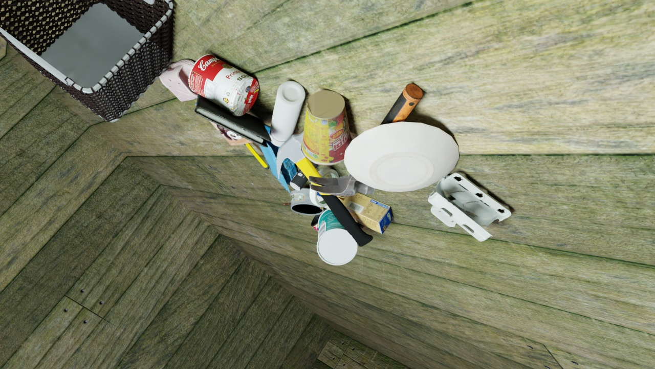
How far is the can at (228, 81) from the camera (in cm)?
97.7
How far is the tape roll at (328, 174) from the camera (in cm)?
111.0
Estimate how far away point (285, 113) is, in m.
0.950
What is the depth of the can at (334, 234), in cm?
121.5
